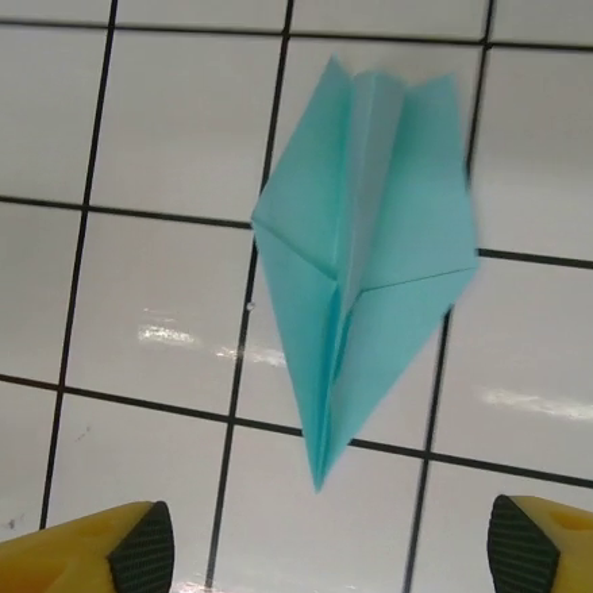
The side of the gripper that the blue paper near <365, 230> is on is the right.
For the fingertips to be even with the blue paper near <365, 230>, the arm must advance 17.4 centimeters.
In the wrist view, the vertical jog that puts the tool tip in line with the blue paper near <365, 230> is 0.3 centimeters up.
